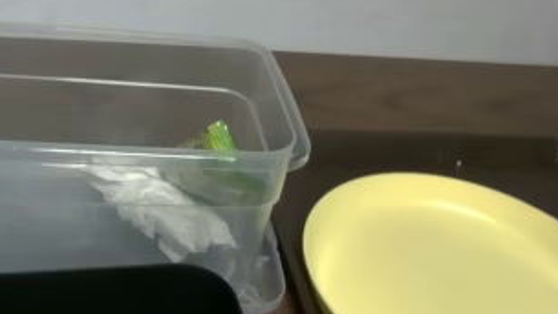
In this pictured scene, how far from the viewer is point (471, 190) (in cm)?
41.9

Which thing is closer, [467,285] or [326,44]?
[467,285]

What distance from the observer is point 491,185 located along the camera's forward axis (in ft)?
1.530

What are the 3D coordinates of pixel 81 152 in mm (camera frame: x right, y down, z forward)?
(-83, -2, 240)

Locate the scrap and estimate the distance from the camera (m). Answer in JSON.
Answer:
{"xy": [165, 212], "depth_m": 0.269}

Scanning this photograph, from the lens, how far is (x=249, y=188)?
0.273 meters

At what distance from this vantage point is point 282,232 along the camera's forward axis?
0.366 m

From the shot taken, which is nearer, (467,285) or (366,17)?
(467,285)

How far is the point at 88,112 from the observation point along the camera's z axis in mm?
363

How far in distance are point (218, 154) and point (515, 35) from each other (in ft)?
1.672

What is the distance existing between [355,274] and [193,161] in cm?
14.0

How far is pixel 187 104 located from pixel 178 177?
12.1 cm

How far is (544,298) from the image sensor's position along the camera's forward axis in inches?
14.39

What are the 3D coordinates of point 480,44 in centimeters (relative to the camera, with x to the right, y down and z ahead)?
(20.6, -11.8, 66.9)

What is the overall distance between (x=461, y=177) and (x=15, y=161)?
1.099 ft

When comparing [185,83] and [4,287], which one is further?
[185,83]

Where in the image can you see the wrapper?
[224,143]

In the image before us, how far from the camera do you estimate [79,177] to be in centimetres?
24.7

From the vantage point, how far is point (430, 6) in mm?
631
